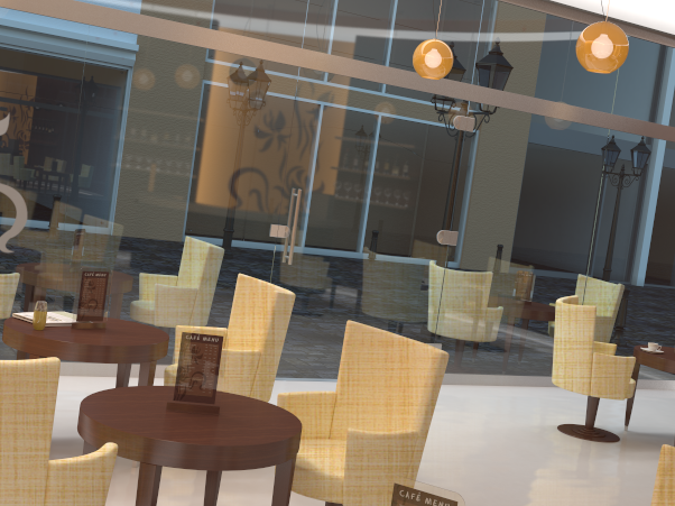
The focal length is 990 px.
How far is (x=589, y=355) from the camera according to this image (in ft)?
23.8

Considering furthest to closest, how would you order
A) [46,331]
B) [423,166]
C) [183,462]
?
[423,166], [46,331], [183,462]

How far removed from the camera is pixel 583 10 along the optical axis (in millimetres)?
8940

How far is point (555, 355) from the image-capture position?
755 cm

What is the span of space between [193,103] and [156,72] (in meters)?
0.36

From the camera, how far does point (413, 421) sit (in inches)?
177

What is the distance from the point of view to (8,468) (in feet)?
10.2

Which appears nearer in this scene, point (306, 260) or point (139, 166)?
point (139, 166)

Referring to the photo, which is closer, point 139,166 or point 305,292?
point 139,166

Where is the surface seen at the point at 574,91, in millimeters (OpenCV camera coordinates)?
(2189, -1491, 9074)

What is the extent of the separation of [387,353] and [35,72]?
3620mm

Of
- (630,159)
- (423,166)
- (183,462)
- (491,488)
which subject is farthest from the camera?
(630,159)

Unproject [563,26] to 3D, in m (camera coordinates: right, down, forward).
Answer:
(2.05, -2.06, 8.92)

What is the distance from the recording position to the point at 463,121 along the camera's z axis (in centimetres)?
855

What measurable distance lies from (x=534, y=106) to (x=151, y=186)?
3574 millimetres

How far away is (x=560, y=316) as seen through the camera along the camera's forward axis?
24.5 feet

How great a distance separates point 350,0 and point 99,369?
3451mm

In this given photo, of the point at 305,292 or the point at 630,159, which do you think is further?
the point at 630,159

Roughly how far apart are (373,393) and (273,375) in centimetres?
114

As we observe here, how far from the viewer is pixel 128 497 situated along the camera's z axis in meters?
4.91

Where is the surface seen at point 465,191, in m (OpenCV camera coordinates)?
(1.13, -0.54, 8.66)

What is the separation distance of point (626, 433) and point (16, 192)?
494 centimetres

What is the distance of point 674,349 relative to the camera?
7.82 metres
